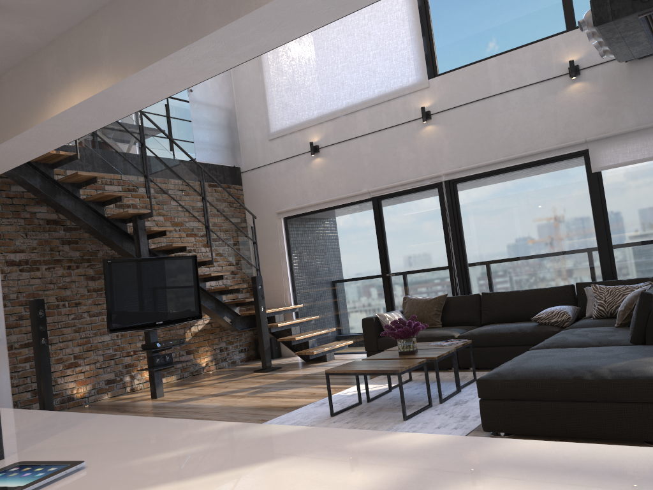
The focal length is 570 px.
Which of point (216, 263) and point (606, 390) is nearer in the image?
point (606, 390)

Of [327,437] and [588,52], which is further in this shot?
[588,52]

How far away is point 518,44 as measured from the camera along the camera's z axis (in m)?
6.31

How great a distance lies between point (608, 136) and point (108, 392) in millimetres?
6093

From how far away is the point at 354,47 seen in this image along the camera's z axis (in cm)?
748

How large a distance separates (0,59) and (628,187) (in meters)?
5.58

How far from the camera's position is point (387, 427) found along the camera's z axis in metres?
3.76

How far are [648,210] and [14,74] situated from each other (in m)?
5.65

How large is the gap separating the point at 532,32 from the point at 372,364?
14.0 ft

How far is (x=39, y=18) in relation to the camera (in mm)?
3149

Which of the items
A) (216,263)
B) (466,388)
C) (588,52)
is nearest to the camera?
(466,388)

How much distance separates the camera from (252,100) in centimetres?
858

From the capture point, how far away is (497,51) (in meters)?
6.45

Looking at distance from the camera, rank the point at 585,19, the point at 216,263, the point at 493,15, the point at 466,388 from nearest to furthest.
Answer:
1. the point at 585,19
2. the point at 466,388
3. the point at 493,15
4. the point at 216,263

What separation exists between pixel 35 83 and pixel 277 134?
16.1 feet

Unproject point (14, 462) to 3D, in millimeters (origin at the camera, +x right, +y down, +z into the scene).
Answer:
(-674, 451, 1224)

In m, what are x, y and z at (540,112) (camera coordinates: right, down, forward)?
(2.32, -1.53, 6.13)

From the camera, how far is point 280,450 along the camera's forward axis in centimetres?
106

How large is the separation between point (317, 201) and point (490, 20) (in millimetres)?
3119

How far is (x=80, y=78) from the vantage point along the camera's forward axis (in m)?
3.26

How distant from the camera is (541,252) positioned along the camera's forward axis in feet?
20.5

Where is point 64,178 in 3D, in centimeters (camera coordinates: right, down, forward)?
(-266, -76, 574)
